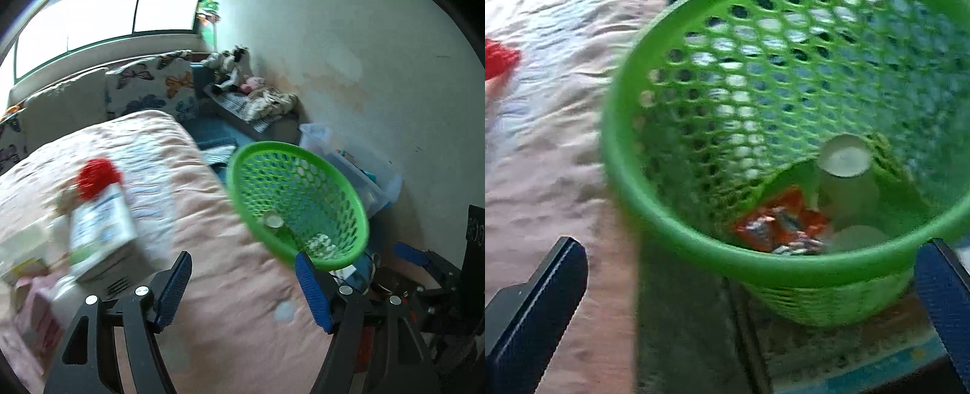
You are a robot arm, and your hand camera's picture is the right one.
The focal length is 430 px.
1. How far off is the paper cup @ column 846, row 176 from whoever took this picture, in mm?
382 millimeters
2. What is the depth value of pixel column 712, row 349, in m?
0.280 meters
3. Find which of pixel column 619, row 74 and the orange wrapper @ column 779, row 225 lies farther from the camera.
the orange wrapper @ column 779, row 225
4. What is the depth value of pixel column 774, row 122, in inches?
16.9 inches
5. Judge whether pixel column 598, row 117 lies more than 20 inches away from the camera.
no
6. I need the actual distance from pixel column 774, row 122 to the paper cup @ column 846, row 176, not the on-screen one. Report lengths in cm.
9.5 centimeters
